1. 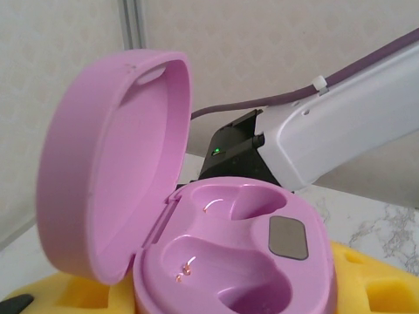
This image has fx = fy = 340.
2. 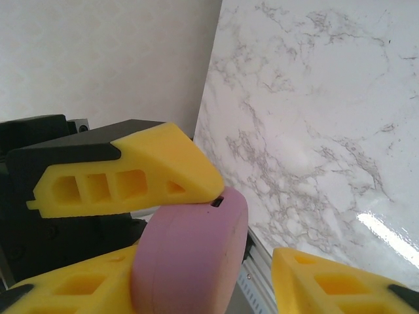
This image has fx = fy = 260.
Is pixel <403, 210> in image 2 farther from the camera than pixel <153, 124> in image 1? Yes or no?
Yes.
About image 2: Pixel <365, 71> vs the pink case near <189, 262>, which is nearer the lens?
The pink case near <189, 262>.
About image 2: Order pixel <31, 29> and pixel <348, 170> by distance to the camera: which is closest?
Pixel <348, 170>.
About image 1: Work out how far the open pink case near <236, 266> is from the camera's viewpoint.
2.7 inches.
